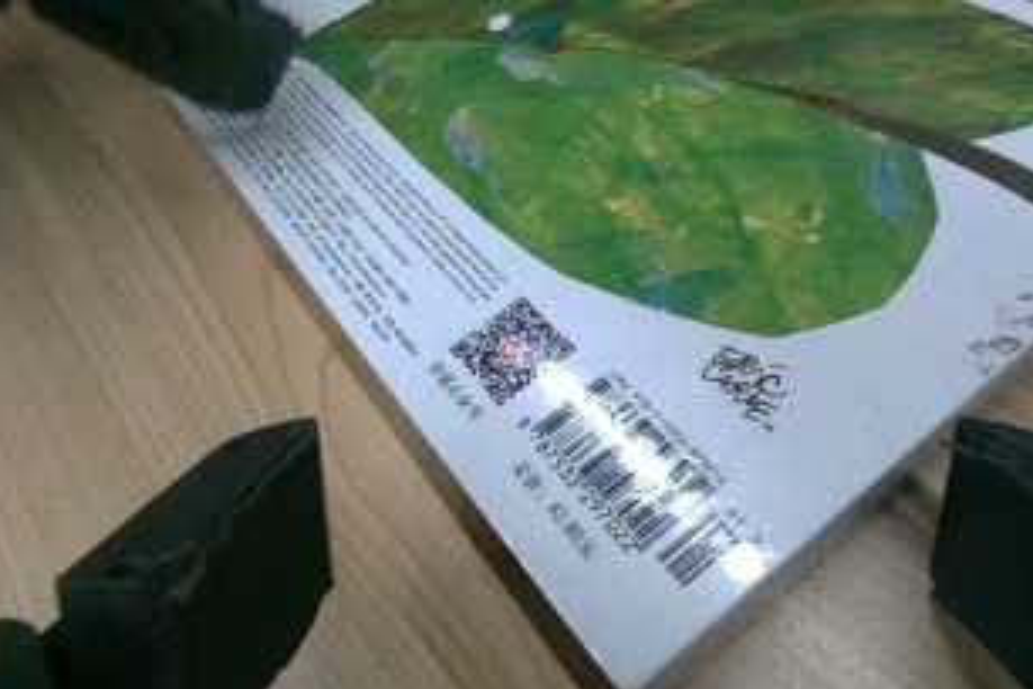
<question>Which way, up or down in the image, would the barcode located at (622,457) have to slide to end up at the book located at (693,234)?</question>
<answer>Up</answer>
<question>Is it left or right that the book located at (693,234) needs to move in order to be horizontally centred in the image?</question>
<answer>Left</answer>
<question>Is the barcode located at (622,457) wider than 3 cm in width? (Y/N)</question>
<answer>N</answer>
